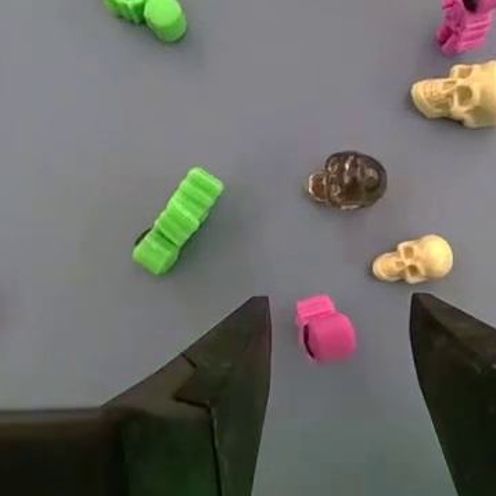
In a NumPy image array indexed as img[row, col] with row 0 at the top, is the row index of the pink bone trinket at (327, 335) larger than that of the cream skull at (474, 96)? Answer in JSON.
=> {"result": "yes"}
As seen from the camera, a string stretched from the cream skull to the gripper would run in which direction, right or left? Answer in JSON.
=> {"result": "left"}
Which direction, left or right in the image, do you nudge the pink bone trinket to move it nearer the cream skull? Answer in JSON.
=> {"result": "right"}
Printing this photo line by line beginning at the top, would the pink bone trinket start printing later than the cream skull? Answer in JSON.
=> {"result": "yes"}
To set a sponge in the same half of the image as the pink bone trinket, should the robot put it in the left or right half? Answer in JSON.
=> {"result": "right"}
